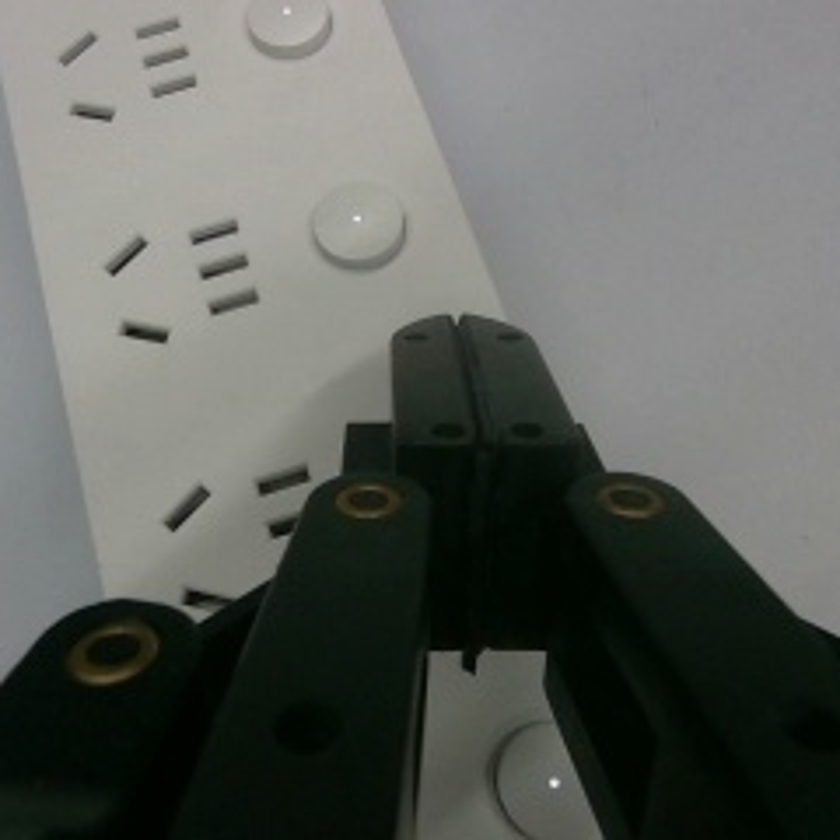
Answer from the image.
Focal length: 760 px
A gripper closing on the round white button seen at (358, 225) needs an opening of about 1.5 cm.
